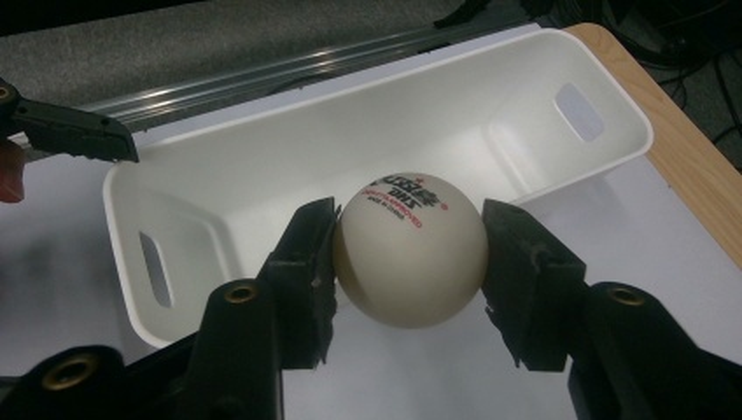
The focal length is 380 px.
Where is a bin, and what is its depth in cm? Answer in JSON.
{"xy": [263, 158], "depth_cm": 22.5}
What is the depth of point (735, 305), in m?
0.28
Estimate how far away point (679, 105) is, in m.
1.20
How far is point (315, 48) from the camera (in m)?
1.21
